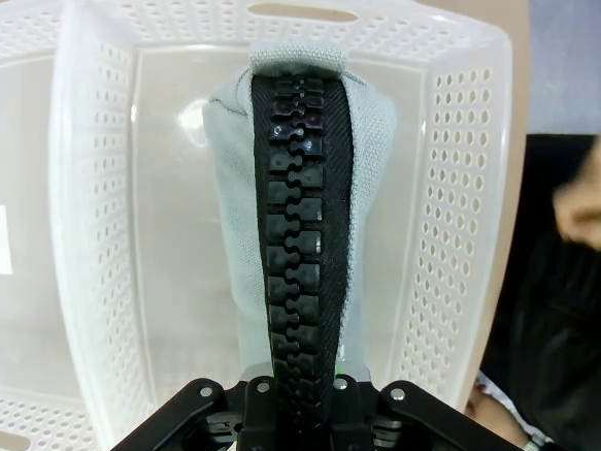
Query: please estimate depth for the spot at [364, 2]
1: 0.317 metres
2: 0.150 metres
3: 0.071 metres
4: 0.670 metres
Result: 2
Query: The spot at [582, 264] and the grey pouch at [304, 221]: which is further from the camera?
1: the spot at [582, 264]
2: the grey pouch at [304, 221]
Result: 1
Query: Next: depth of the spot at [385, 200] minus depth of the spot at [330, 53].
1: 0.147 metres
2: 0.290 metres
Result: 1
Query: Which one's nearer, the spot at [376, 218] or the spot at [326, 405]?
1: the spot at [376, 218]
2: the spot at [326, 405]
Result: 2
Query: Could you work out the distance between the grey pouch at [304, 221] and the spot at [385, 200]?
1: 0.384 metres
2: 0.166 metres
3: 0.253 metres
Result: 2
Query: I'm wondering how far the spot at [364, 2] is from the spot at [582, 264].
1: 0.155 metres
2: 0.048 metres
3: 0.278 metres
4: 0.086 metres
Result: 3
